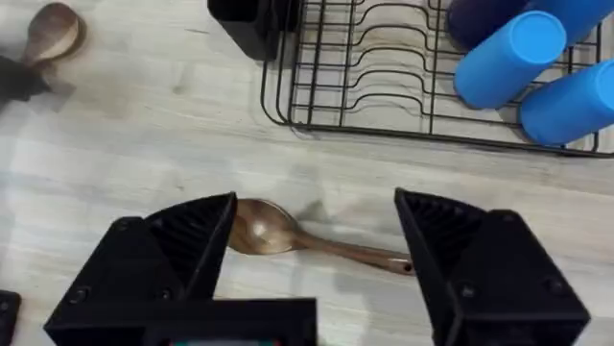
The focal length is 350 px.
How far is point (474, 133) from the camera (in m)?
0.434
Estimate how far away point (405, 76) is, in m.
0.448
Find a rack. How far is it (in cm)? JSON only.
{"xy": [359, 76], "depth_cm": 45.0}
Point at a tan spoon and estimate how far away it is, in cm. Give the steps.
Pixel: (59, 29)
Opposite edges: (29, 31), (82, 43)
Apparent size = √((82 - 29)² + (43 - 31)²) = 54 px
Real size ≈ 7.4 cm
Depth = focal length × real size / apparent size = 350 × 7.4 / 54 = 48.0 cm
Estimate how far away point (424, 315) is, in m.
0.414
